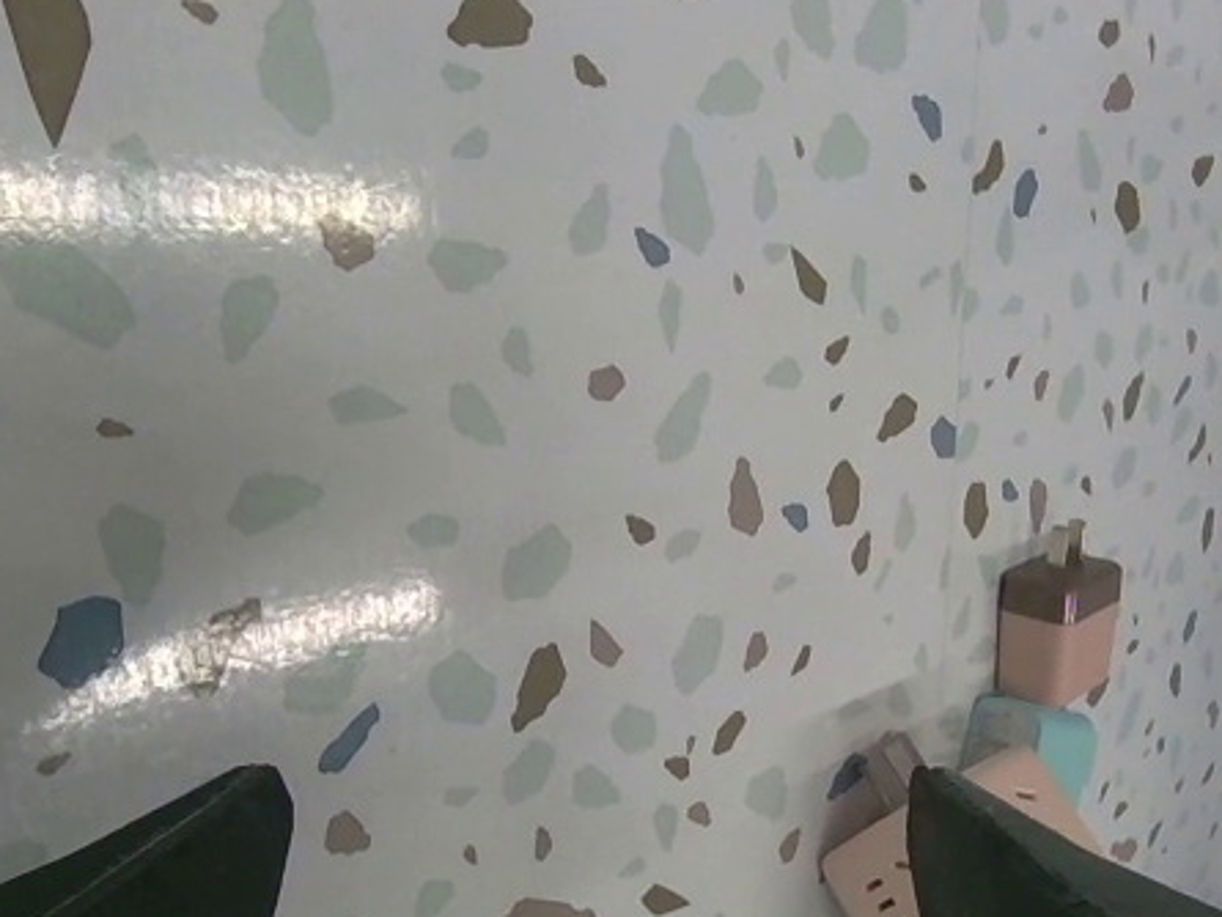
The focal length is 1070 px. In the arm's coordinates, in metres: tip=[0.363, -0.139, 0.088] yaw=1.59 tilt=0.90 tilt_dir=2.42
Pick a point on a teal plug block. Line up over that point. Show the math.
Teal plug block: at (1064, 737)
Spot straight below the gripper: (341, 663)
Gap right in the picture ≈ 0.248 m
Gap up in the picture ≈ -0.066 m
Picture right, in the arm's axes = (cos(yaw), sin(yaw)) = (cos(1.59), sin(1.59)) = (-0.019, 1.000)
Picture up, in the arm's axes = (-sin(yaw), cos(yaw)) = (-1.000, -0.019)
Move = gap right × picture right + gap up × picture up = 0.248 × (-0.019, 1.000) + (-0.066) × (-1.000, -0.019) = (0.061, 0.249) m
Target = tip + move = (0.363, -0.139) + (0.061, 0.249) = (0.424, 0.110) m
Distance to move = √(0.061² + 0.249²) = 0.256 m
Lined up before moving (within 0.02 m)? 0.256 ≥ 0.02, so no
